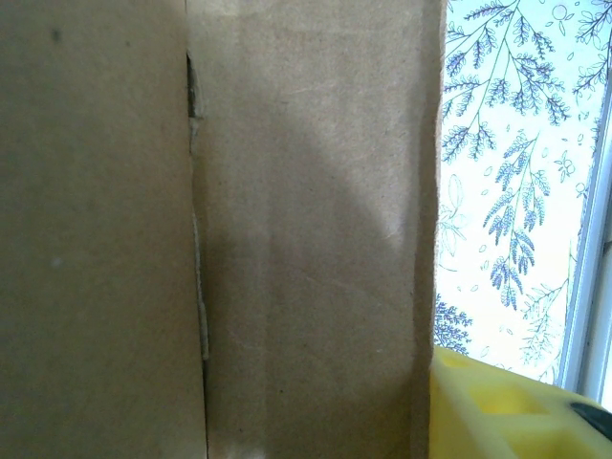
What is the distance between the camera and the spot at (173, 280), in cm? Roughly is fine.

7 cm

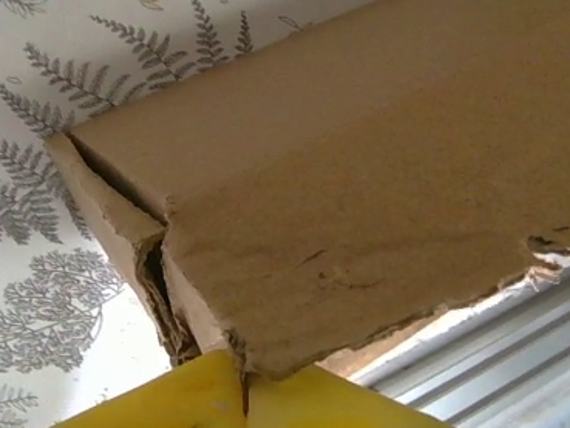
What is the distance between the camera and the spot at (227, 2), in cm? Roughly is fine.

26 cm

